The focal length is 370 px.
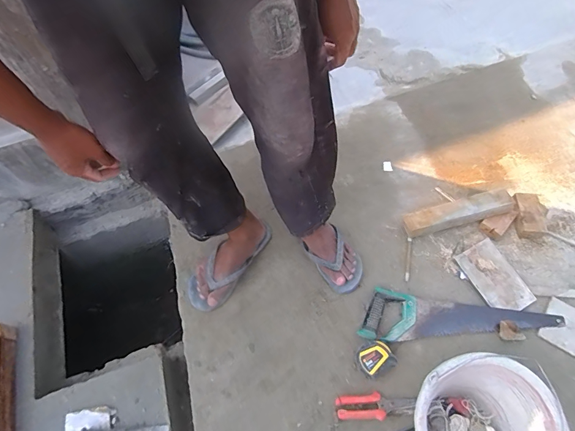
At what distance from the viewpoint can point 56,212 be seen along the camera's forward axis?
3.500 ft

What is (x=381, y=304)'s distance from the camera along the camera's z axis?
0.83 meters

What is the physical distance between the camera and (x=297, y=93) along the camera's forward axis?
1.633 feet

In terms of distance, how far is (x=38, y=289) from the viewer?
3.090 feet

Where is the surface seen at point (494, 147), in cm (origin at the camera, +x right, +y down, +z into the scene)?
(60.3, -19.9, 104.5)

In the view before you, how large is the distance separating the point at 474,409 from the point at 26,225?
115.0 centimetres

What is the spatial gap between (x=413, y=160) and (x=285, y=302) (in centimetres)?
53.0

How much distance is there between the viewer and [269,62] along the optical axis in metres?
0.47

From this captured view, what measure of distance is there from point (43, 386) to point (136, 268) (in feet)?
1.29

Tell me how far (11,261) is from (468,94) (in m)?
1.36

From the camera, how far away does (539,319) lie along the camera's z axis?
0.79 meters

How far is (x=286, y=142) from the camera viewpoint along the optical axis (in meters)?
0.54

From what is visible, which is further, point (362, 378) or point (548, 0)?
point (548, 0)

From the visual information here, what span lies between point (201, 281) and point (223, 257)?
76mm

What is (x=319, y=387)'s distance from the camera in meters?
0.78

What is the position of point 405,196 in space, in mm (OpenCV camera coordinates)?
(313, -51, 967)

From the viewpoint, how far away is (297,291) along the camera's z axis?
0.88m

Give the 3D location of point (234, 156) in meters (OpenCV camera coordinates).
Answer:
(-0.146, -0.164, 1.041)

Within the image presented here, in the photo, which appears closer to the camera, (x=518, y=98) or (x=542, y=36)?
(x=518, y=98)

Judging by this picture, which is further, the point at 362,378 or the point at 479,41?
the point at 479,41

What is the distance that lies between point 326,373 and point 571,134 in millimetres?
949

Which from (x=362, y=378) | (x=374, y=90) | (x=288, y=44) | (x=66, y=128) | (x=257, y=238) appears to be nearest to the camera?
(x=288, y=44)

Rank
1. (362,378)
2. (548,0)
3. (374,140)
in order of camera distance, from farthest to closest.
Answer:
(548,0), (374,140), (362,378)
